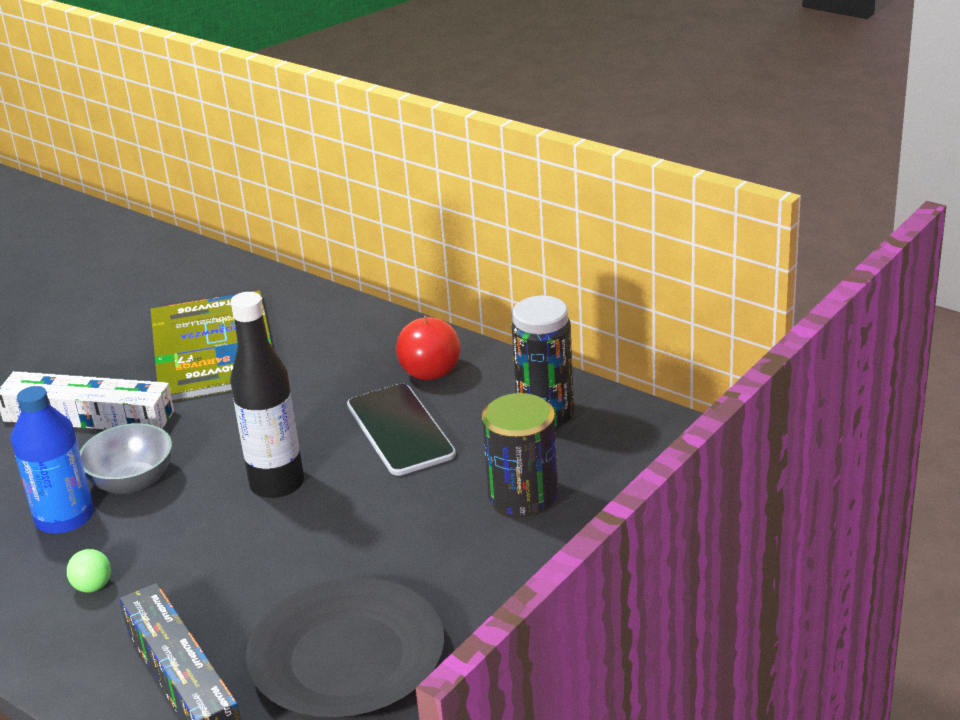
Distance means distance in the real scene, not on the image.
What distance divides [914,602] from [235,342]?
3.735ft

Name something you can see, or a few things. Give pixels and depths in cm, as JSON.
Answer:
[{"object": "can", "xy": [520, 454], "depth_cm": 158.7}]

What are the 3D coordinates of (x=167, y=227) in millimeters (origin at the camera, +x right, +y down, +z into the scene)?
(-442, -187, 2225)

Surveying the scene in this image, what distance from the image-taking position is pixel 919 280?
57.71 inches

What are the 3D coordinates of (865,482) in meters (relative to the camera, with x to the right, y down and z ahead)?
(0.371, 0.118, 1.512)

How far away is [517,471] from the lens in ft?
5.24

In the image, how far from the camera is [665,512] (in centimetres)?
116.4

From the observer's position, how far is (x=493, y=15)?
14.932 ft

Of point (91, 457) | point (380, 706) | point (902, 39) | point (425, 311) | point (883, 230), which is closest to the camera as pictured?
point (380, 706)

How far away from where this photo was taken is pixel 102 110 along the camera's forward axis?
2.30 meters

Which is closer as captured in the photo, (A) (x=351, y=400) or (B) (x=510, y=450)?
(B) (x=510, y=450)

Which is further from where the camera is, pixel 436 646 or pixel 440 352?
pixel 440 352

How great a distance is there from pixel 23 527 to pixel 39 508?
0.142ft

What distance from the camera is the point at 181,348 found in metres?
1.93

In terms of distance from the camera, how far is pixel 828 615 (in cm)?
154.1

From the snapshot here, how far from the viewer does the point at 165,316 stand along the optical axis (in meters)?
2.00

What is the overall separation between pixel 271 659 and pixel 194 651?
0.248 feet

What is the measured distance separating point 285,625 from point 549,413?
0.34m
